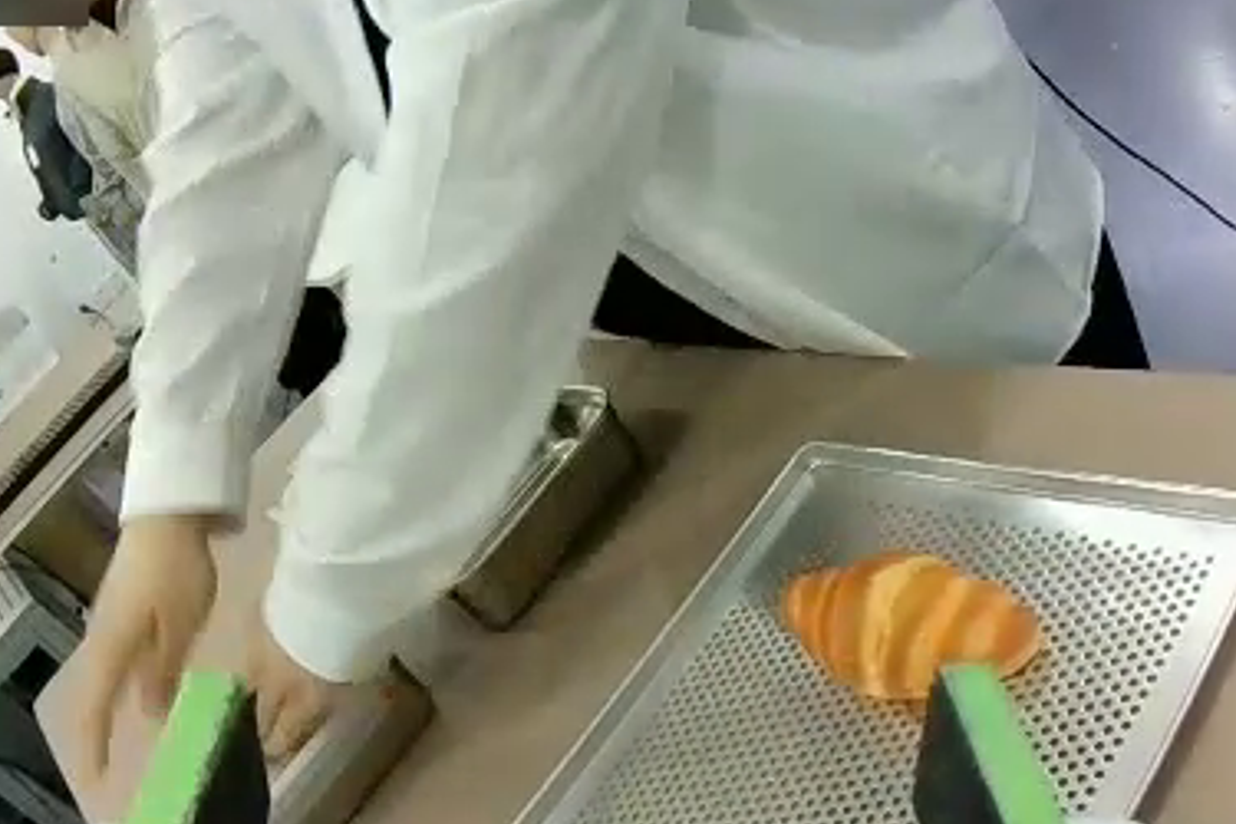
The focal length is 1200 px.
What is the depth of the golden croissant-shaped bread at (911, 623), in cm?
54.9
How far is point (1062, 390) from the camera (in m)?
0.622
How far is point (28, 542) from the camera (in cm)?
203.8
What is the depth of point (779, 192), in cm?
66.8
